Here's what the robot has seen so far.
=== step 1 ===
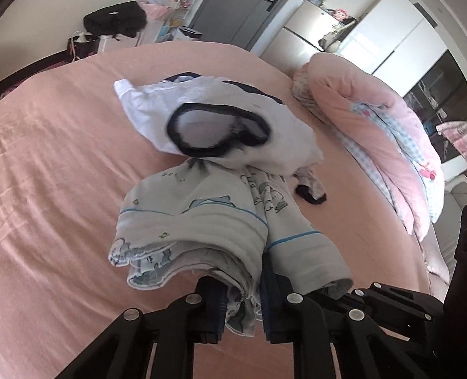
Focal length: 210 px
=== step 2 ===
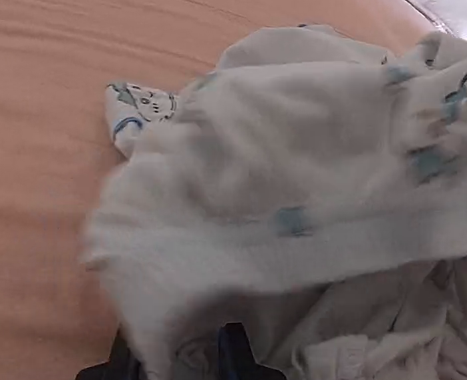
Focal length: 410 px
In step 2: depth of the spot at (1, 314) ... 107mm
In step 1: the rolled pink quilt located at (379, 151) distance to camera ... 629mm
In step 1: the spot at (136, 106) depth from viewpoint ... 248mm
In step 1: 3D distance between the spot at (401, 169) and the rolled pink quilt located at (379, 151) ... 123mm
